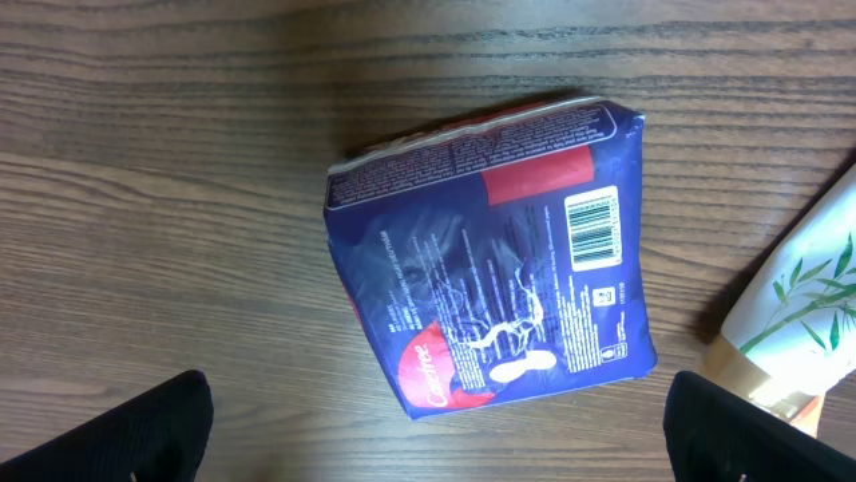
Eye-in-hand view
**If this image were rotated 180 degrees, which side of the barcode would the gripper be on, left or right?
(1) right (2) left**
(1)

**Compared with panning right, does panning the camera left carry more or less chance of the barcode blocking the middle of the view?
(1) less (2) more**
(1)

